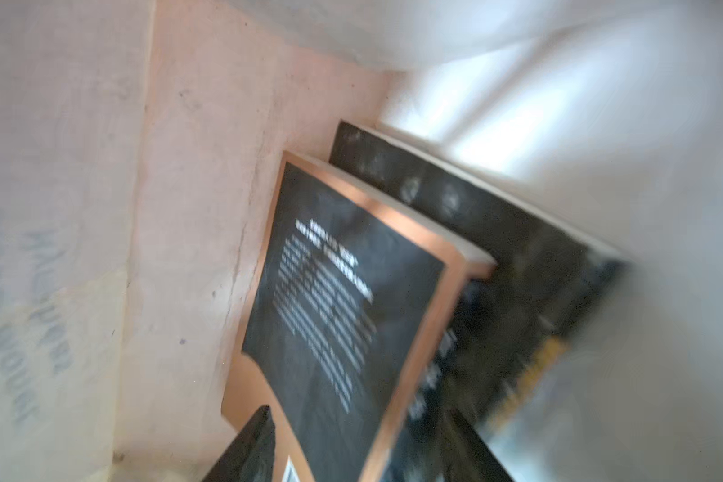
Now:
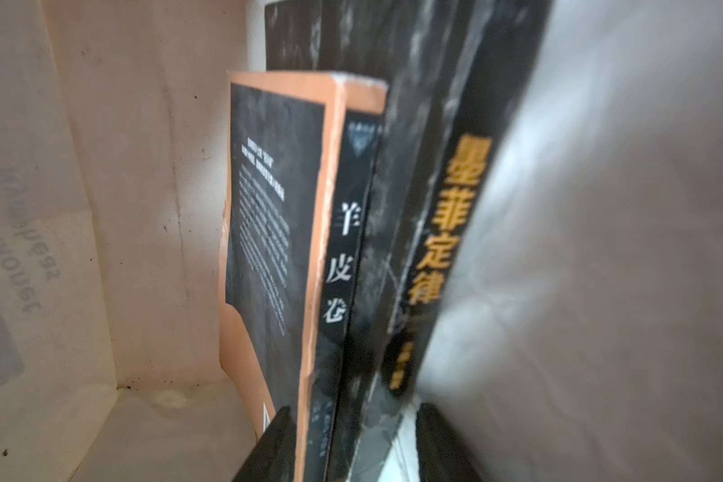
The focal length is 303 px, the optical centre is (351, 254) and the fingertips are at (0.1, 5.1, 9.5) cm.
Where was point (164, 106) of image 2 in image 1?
[252, 165]
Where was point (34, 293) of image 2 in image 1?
[33, 396]
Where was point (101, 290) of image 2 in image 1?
[119, 361]
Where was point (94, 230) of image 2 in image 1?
[127, 293]
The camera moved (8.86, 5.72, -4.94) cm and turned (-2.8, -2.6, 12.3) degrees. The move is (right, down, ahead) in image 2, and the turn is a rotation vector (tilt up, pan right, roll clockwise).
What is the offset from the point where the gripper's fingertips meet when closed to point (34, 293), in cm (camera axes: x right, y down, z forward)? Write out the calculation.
Match in image 1: (33, 396)
Lens distortion: small
Without the rotation = (33, 396) rotated by (2.8, 2.6, -12.3) degrees = (101, 431)
Disparity in y = 431 - 293 = 138 px
Pixels from centre = 431 - 254 = 177 px
Depth = (focal length * move down - pixels from centre * move ahead) / disparity = (303 * 5.72 - 177 * (-4.94)) / 138 = (1733.16 - (-874.38)) / 138 = 2607.54 / 138 = 18.9 cm
Right of the camera = (x - centre x) * depth / focal length = (34 - 351) * 18.9 / 303 = -19.8 cm
Down from the camera = (y - centre y) * depth / focal length = (293 - 254) * 18.9 / 303 = 2.4 cm
From the fingertips = (right, down, depth) - fingertips = (-19.8, 2.4, 18.9) - (0.1, 5.1, 9.5) = (-19.9, -2.7, 9.4) cm
Between the fingers? no
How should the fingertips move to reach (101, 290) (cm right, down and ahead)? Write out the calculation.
Match in image 1: (119, 361)
Lens distortion: small
Without the rotation = (119, 361) rotated by (2.8, 2.6, -12.3) degrees = (169, 385)
Disparity in y = 385 - 290 = 95 px
Pixels from centre = 385 - 254 = 131 px
Depth = (focal length * move down - pixels from centre * move ahead) / disparity = (303 * 5.72 - 131 * (-4.94)) / 95 = (1733.16 - (-647.14)) / 95 = 2380.3 / 95 = 25.1 cm
Right of the camera: about -20.7 cm
Down from the camera: about 2.8 cm
From the fingertips = (right, down, depth) - fingertips = (-20.7, 2.8, 25.1) - (0.1, 5.1, 9.5) = (-20.8, -2.3, 15.6) cm
Between the fingers? no
